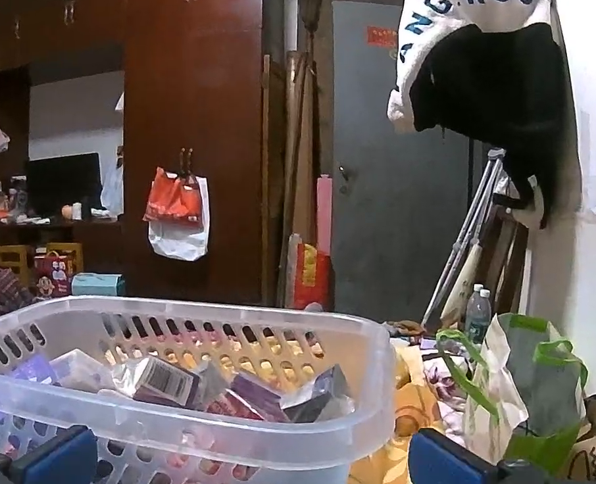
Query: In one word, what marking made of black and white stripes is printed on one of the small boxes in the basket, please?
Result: Barcode
Query: Could you tell me how far apart the green-handled bag at 523,389 and the point at 165,379 really are (centimeters)? No need to be exact. Write numbers in words.
Result: sixty-one centimetres
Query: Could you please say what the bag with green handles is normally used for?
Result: Carrying shopping or other items
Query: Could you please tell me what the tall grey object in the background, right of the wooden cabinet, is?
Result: It is a grey door.
Query: Please report the distance between the lens and the green-handled bag at 523,389. (in centimeters) No need to be exact. Write numbers in words.
Result: sixty-eight centimetres
Query: does the point at 195,106 sit closer to the lens than the basket at 227,312 does
Result: no
